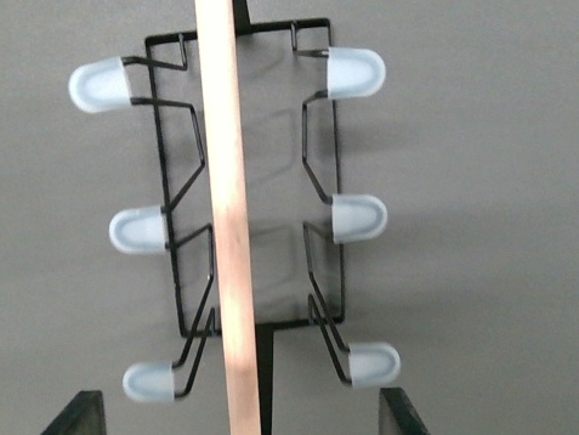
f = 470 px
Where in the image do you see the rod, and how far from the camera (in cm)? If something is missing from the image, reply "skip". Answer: <223, 225>, 18 cm
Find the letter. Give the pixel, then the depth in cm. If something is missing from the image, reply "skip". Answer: skip
